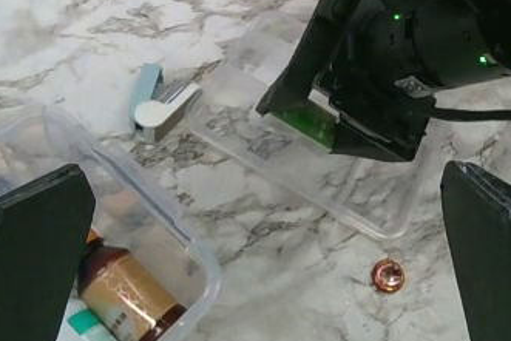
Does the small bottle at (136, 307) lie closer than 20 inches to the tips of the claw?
Yes.
